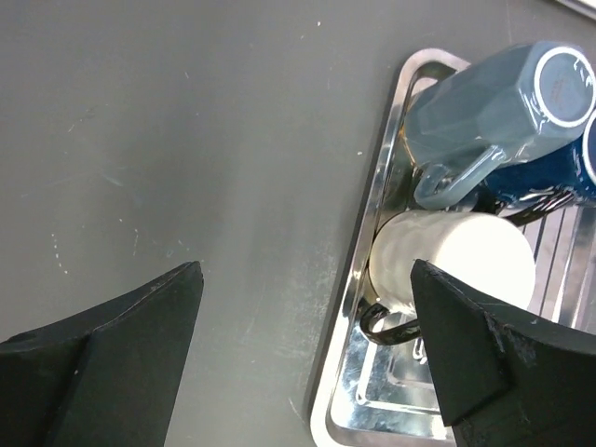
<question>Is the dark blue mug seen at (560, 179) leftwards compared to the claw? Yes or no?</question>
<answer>No.</answer>
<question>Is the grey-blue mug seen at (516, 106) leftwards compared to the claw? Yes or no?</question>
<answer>No.</answer>
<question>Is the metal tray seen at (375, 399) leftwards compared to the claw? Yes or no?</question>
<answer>No.</answer>
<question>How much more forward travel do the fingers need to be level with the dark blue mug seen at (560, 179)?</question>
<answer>Approx. 11.8 cm.</answer>
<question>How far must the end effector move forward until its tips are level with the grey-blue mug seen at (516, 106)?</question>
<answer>Approx. 11.0 cm.</answer>
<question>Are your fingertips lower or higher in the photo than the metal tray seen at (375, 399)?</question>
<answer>Higher.</answer>
